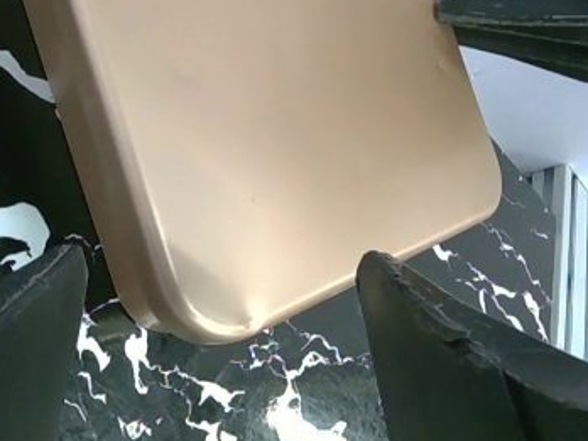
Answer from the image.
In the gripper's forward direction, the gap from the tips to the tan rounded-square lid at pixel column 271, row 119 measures 2.5 inches.
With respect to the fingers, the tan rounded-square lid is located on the right.
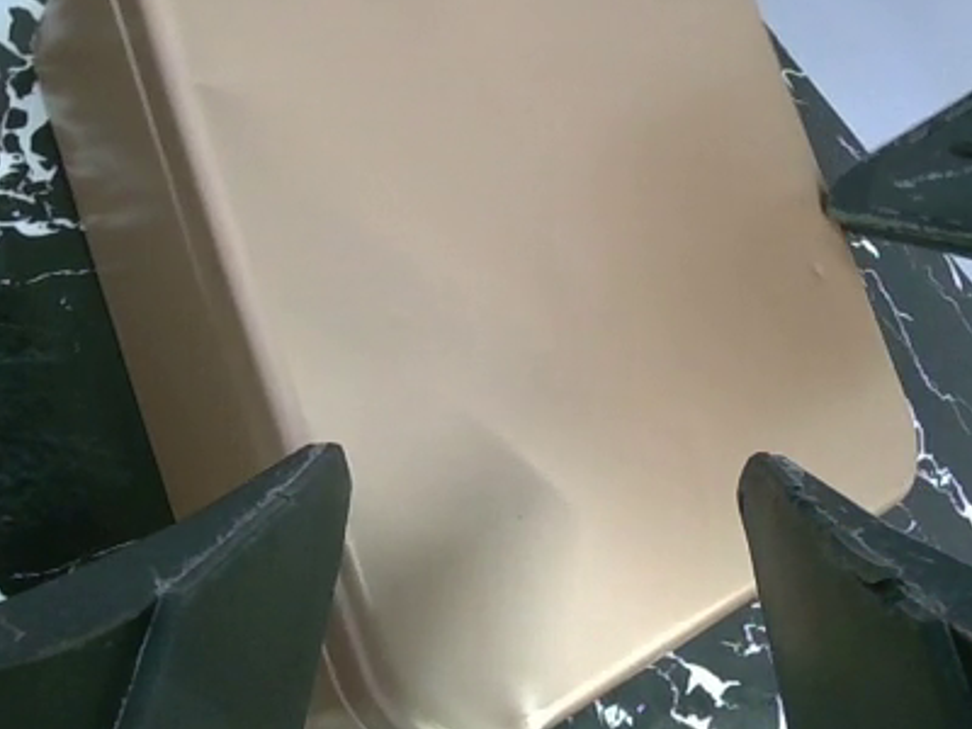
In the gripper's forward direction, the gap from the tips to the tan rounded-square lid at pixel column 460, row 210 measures 2.4 inches.
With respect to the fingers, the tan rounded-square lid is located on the left.
